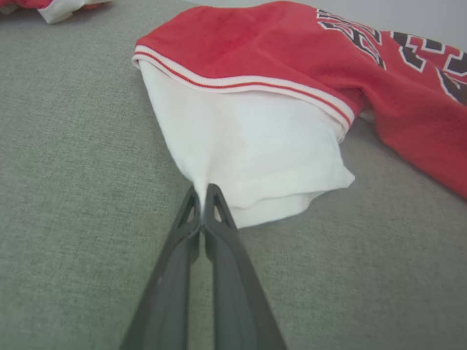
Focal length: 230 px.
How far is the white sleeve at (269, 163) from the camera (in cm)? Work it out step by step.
Actual size ≈ 12.6 cm
Endpoints: (164, 136), (350, 184)
Apparent size = √((350 − 164)² + (184 − 136)²) = 192 px
Distance = focal length × actual size / apparent size = 230 × 12.6 / 192 = 15.1 cm
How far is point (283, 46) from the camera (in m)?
0.176
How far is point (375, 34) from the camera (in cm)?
20.6
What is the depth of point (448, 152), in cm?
17.1
